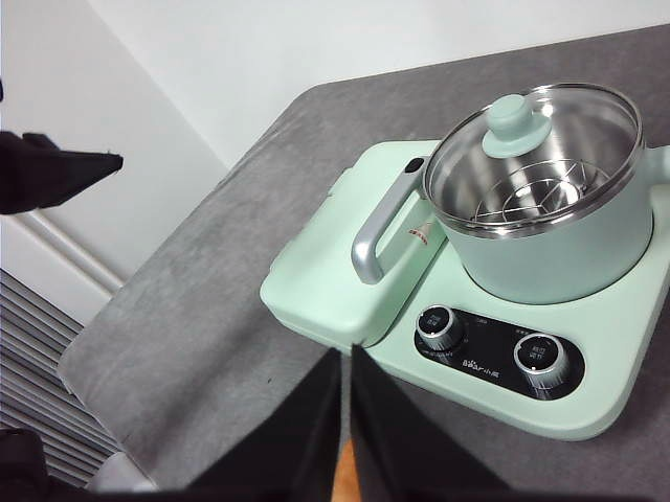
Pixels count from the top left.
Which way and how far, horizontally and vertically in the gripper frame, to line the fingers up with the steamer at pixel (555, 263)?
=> The gripper should go 14.9cm right and 5.8cm down.
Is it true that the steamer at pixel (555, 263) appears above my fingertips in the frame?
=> Yes.
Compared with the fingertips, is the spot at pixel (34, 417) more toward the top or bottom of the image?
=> The spot at pixel (34, 417) is closer to the bottom edge than the fingertips.
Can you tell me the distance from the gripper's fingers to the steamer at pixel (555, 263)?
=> Around 25.9cm, I'd say.
